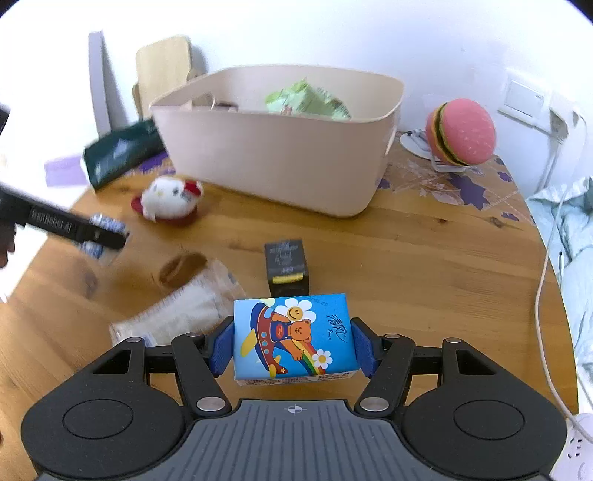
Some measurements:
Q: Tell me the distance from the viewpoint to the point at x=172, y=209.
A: 27.4 centimeters.
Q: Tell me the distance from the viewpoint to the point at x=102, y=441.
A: 3.7 centimeters.
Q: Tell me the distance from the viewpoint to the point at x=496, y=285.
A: 22.6 centimeters.
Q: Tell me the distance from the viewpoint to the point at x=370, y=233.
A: 27.7 centimeters.
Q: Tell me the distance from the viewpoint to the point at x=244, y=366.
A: 11.3 centimeters.
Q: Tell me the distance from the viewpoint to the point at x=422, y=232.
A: 27.6 centimeters.
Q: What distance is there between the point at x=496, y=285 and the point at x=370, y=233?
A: 14.7 centimeters.
